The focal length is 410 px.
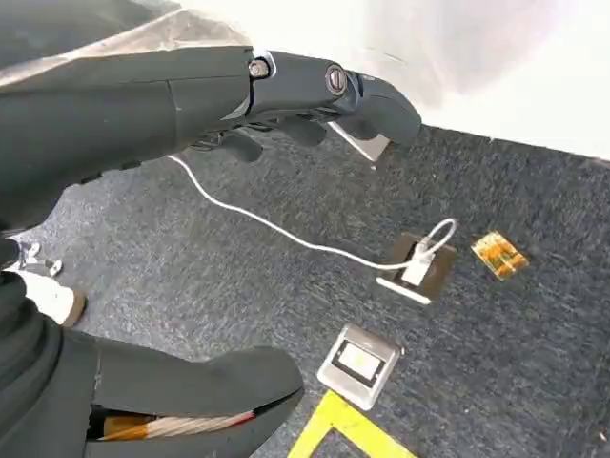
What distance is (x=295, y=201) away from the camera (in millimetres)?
958

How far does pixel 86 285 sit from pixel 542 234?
1126 millimetres

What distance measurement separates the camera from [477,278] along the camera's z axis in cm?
69.1

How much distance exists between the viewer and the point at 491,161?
0.797 metres

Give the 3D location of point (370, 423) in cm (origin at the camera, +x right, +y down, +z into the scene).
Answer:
(10.3, 30.7, 64.2)

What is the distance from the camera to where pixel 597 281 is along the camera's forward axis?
2.017 ft

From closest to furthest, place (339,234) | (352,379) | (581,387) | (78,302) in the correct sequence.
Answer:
(581,387) < (352,379) < (339,234) < (78,302)

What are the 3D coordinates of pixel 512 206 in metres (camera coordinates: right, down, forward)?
(0.372, -0.040, 0.733)

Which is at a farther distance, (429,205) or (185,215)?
(185,215)

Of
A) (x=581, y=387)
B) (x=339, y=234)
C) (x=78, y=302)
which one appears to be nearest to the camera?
(x=581, y=387)

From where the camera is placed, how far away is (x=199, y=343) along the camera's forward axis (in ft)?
2.847

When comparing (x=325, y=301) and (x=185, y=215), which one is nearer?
(x=325, y=301)

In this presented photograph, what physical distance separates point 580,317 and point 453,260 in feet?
0.674

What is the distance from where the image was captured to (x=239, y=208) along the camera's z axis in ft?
3.368

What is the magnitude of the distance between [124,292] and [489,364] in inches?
34.47

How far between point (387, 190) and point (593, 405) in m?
0.499

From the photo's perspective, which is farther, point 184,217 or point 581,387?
point 184,217

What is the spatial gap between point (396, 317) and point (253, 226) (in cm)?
41.6

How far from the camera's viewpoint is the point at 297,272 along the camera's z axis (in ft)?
2.799

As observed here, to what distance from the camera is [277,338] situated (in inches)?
31.28

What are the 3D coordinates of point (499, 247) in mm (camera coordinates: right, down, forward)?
(335, 32, 703)

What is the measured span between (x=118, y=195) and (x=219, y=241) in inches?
20.29

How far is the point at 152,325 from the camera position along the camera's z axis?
3.137 feet
